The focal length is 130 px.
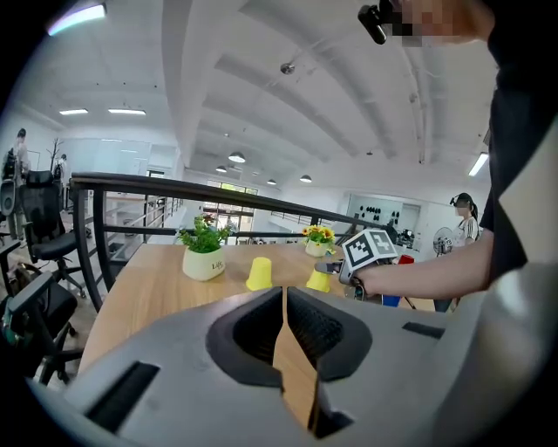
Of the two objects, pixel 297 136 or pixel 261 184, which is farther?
pixel 261 184

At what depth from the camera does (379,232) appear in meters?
0.244

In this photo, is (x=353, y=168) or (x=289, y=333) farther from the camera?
(x=353, y=168)

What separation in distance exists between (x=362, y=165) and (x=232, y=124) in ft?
16.793

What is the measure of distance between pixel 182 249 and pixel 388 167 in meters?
5.996

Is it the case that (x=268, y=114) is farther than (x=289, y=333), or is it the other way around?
(x=268, y=114)

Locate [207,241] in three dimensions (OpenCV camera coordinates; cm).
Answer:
(-19.7, 4.7, 32.4)

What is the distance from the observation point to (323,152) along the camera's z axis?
5.075 metres

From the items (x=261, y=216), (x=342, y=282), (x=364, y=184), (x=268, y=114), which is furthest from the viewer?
(x=261, y=216)

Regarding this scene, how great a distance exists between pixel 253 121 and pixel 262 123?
1.042 ft

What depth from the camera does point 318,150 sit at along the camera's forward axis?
4986 mm

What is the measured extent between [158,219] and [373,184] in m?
6.639

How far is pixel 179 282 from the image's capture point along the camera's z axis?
0.270m

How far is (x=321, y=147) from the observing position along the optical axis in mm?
4736

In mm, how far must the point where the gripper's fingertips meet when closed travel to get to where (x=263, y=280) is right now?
247

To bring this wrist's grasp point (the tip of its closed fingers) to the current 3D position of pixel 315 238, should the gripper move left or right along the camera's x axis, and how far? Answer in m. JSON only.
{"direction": "right", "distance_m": 0.164}

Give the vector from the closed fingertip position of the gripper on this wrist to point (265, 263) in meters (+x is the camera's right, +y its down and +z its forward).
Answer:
(-0.052, 0.051, 0.230)

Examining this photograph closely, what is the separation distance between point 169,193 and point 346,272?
2.387 feet

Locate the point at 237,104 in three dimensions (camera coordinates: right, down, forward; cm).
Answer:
(-124.2, -334.3, 285.3)

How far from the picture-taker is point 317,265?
35.1cm

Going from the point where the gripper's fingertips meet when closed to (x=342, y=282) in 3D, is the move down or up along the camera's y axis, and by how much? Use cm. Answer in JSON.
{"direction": "down", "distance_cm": 7.5}

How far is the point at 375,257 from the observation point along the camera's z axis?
0.209m

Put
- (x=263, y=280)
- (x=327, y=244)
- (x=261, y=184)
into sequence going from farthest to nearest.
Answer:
1. (x=261, y=184)
2. (x=327, y=244)
3. (x=263, y=280)

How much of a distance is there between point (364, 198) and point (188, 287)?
7.133 meters

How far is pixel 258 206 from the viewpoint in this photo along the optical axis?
2.521 feet

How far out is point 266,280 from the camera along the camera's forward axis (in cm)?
33.5

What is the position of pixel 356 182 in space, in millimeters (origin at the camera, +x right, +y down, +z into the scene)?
(3079, -1732, 4952)
